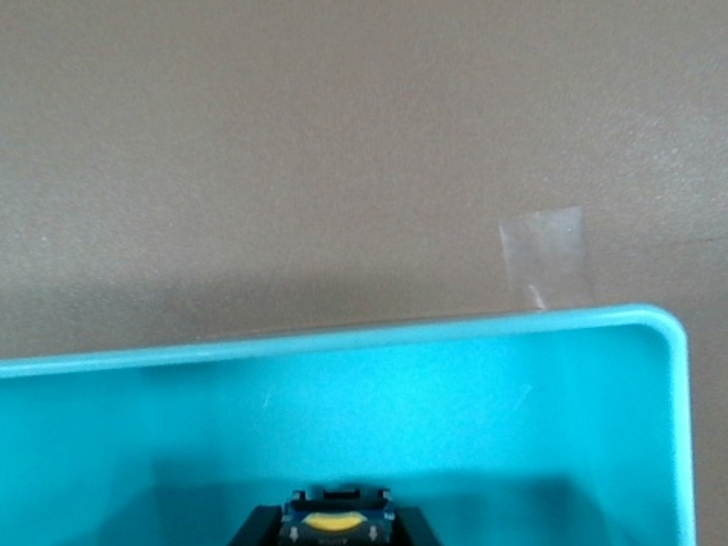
Let me know the depth of the spot at pixel 475,131. Answer in a sentence.
The camera sees the spot at pixel 475,131 at a depth of 16.8 cm.
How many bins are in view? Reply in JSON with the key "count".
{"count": 1}
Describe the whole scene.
A bright turquoise bin with a rounded corner sits on a plain brownish-grey surface, held down or marked near its rim by a piece of clear tape. At the bottom edge, a black gripper part with a yellow patch reaches into view over the bin. The part of the bin that can be seen looks empty apart from shadows.
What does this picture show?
It shows part of a turquoise bin on a brownish-grey surface, with a black and yellow gripper part at the bottom edge.
